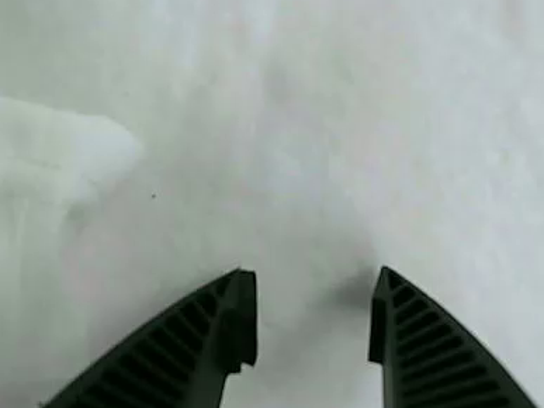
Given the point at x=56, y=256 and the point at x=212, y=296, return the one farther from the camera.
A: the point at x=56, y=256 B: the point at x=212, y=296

A

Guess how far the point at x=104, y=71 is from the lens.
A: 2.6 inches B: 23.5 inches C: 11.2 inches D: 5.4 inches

D

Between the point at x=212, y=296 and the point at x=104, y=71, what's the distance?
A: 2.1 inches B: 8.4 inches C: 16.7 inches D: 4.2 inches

A

